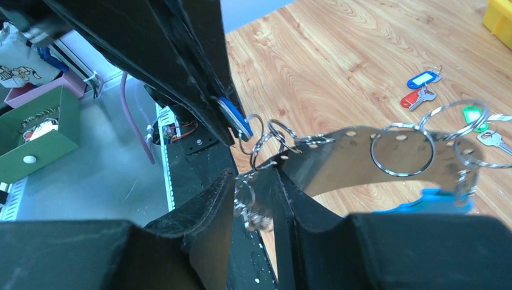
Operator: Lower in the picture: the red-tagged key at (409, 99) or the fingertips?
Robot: the fingertips
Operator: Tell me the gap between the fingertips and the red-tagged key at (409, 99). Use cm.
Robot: 38.5
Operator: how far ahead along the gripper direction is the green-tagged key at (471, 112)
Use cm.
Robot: 19.7
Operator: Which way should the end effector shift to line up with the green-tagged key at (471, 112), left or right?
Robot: right
